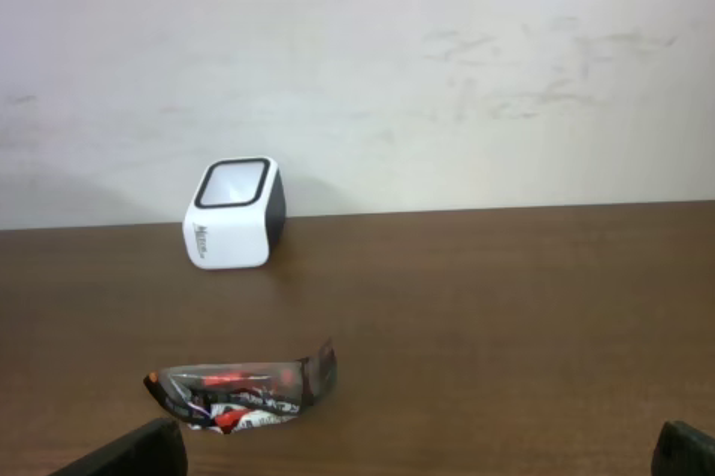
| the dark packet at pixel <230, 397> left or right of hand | Left |
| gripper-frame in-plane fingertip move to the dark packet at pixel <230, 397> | 0.124 m left; 0.140 m down |
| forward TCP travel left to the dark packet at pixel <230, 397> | 0.181 m |
